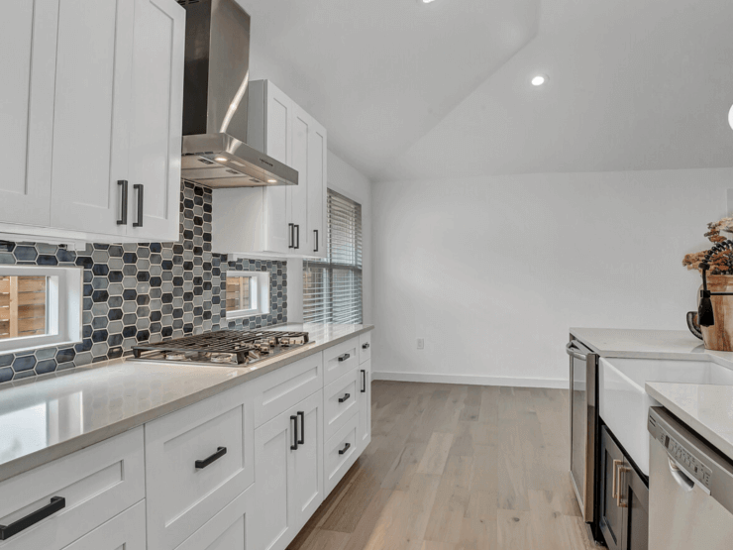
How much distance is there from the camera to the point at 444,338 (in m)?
6.03

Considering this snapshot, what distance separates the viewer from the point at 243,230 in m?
2.70

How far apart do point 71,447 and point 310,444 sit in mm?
1501

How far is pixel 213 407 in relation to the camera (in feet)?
5.10

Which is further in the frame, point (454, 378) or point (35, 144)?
point (454, 378)

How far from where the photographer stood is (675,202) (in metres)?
5.64

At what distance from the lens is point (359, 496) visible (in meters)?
2.84

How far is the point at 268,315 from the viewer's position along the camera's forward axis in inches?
137

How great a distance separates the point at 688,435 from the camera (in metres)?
1.27

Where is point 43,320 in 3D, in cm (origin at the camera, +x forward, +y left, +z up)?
(173, 112, -16)

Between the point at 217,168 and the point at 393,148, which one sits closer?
the point at 217,168

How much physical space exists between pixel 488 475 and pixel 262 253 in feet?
6.23

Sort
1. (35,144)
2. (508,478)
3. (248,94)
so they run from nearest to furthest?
(35,144) → (248,94) → (508,478)

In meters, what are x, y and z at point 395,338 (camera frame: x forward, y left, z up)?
(6.14, -0.32, -0.74)

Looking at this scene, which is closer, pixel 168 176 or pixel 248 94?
pixel 168 176

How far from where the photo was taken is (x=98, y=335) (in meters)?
1.93

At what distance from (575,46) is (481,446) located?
3.07 m

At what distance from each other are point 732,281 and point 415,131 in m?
3.26

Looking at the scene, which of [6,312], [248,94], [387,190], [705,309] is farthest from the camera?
[387,190]

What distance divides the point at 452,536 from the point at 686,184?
4.72 metres

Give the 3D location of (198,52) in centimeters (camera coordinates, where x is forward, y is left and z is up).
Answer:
(215, 70, 92)

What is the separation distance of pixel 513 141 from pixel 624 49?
1.31 metres

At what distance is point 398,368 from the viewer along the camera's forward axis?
6.13m
